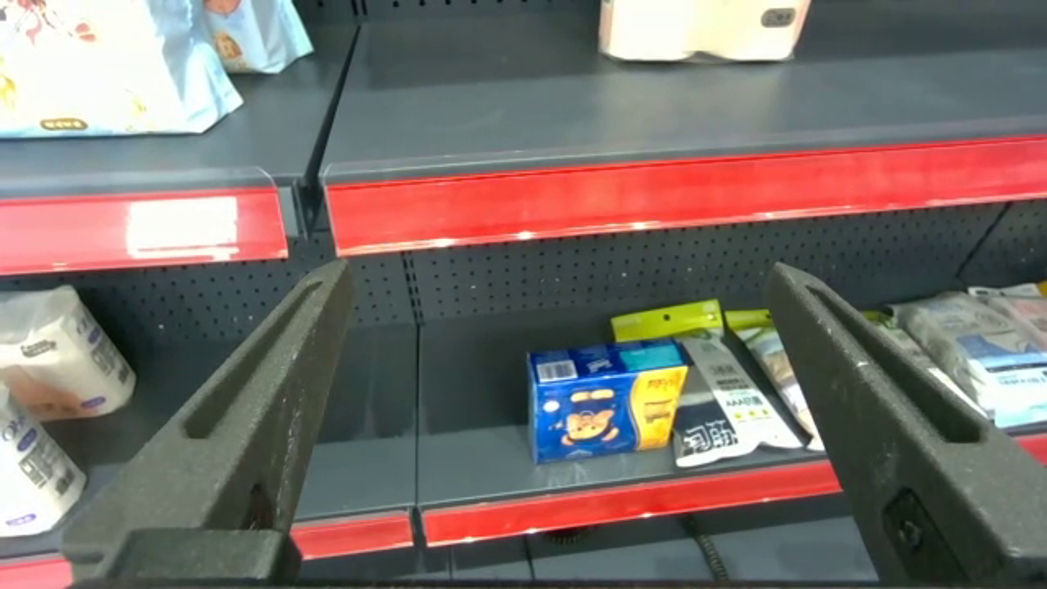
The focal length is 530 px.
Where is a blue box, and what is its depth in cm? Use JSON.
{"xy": [606, 386], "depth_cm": 54.7}
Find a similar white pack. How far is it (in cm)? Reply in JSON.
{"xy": [41, 476], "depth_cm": 54.0}
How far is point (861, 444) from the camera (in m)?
0.093
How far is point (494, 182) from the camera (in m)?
0.300
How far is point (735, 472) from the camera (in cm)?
60.7
